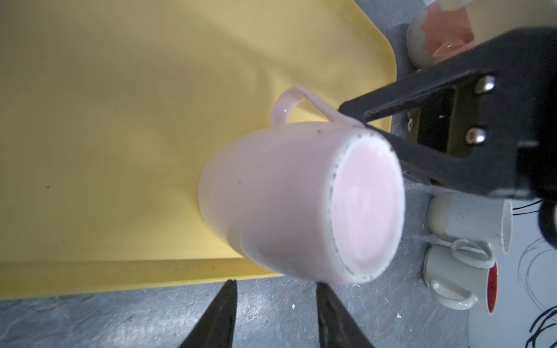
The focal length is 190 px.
The white mug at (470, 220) stays put; if you carried the yellow tray at (134, 82) there, would you move it right or left across the image?
right

To place the yellow tray at (134, 82) at the handle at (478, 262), which direction across the image would it travel, left or right?
right

Take the yellow tray at (134, 82) as the reference point: in the frame, is the white mug up or down from it?
down

with the handle as reference, is the yellow tray at (134, 82) up or down in the image
up

